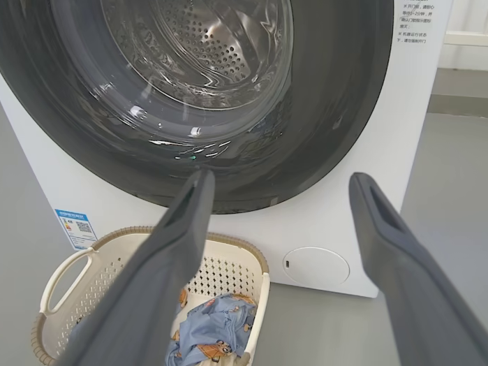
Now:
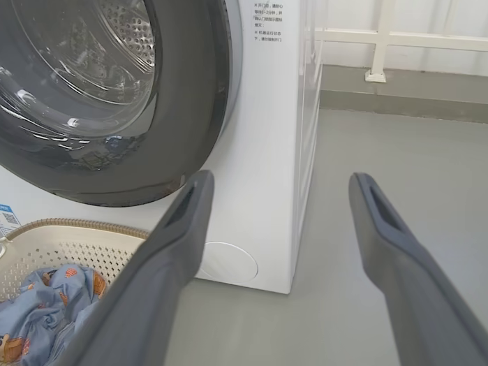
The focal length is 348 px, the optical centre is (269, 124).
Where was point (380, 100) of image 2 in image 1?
hidden
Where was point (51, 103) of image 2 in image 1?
[149, 108]
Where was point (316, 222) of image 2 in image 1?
hidden
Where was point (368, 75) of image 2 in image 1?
hidden
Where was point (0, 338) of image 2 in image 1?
hidden
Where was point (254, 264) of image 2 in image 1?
[349, 267]
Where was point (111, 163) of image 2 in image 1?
[221, 169]
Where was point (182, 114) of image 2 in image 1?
[316, 118]
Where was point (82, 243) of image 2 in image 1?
hidden
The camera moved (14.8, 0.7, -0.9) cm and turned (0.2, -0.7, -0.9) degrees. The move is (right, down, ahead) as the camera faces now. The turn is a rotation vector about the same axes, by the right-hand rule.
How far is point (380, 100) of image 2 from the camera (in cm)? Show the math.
Match in image 1: hidden, so can't triangulate
Estimated depth ≈ 113.8 cm
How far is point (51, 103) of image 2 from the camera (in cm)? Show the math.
Match in image 1: (149, 108)
Lens distortion: small
With the camera's turn undone = (149, 108) rotated by (-0.2, 0.7, 0.9) degrees = (154, 107)
Parallax in x = 154 - 51 = 103 px
Pixels from centre = 154 - 269 = -115 px
Depth = (focal length * move right - pixels from centre * move ahead) / parallax = (348 * 14.8 - (-115) * (-0.9)) / 103 = (5150.4 - 103.5) / 103 = 5046.9 / 103 = 49.0 cm
